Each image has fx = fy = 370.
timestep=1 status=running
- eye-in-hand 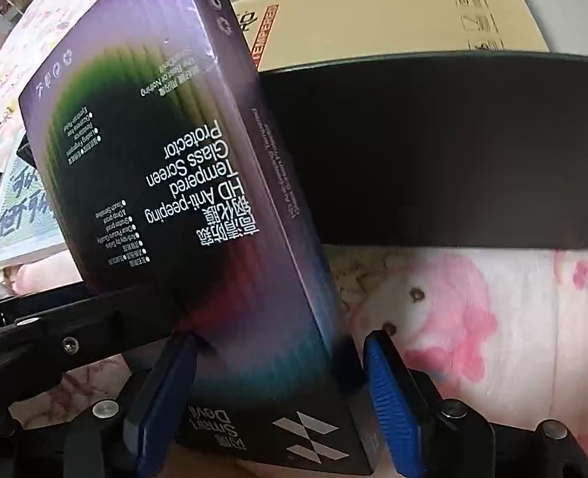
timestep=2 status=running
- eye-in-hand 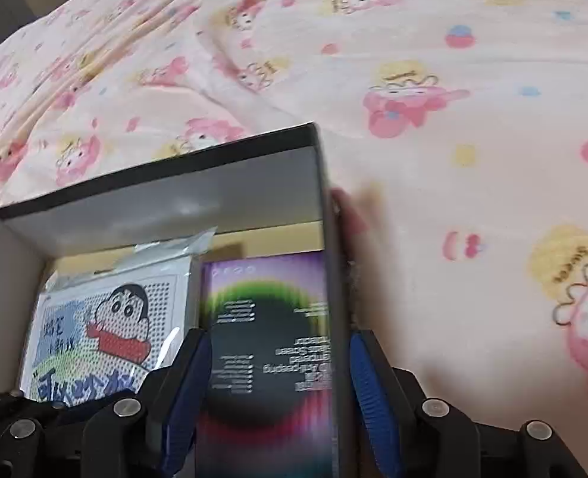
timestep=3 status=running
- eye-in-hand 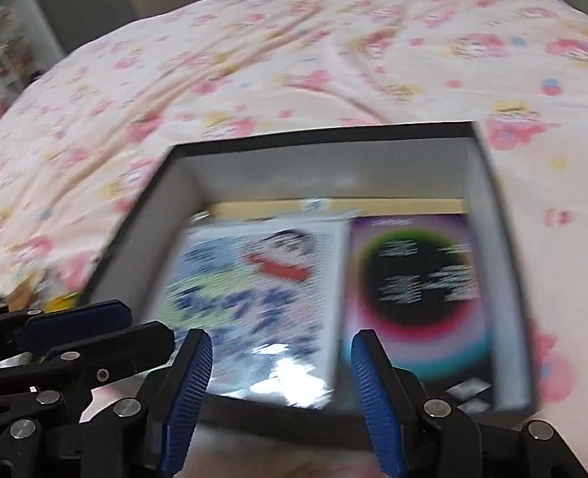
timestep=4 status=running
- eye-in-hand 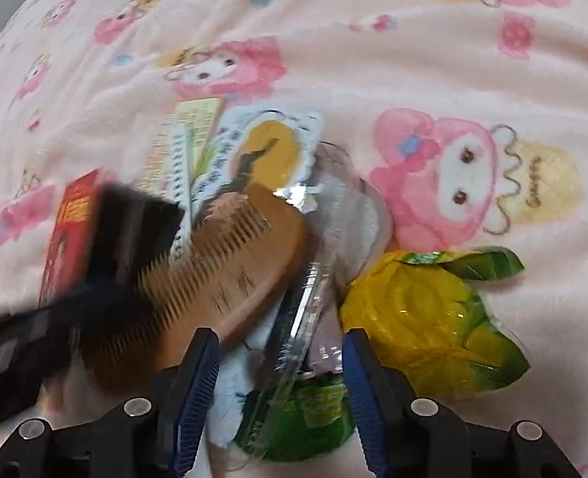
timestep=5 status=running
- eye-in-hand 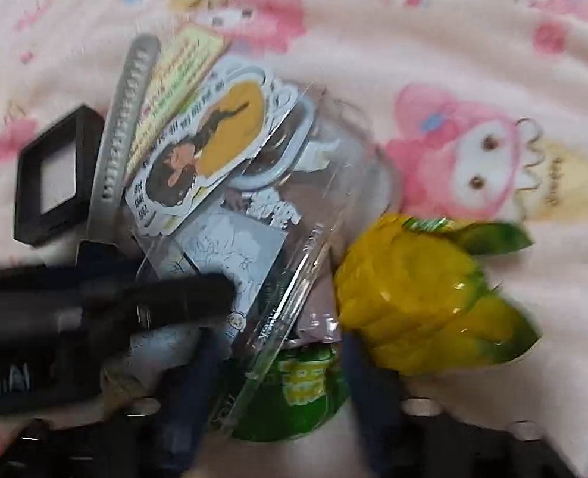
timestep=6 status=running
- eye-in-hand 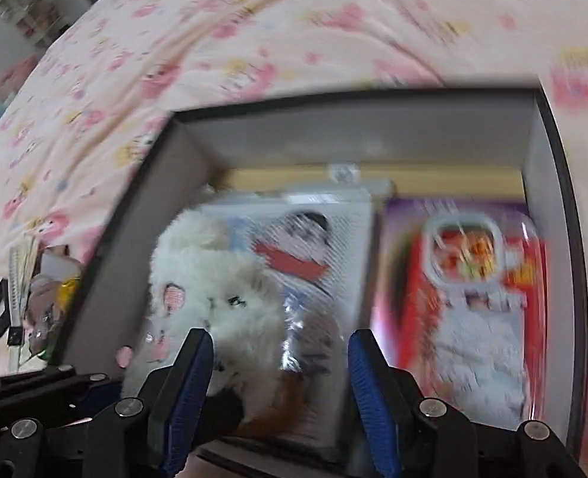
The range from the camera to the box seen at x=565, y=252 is one hundred forty-five millimetres.
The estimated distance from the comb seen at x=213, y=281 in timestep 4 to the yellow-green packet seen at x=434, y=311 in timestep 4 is eighty-five millimetres.
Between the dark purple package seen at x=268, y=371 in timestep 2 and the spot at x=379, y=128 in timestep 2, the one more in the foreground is the dark purple package seen at x=268, y=371 in timestep 2.
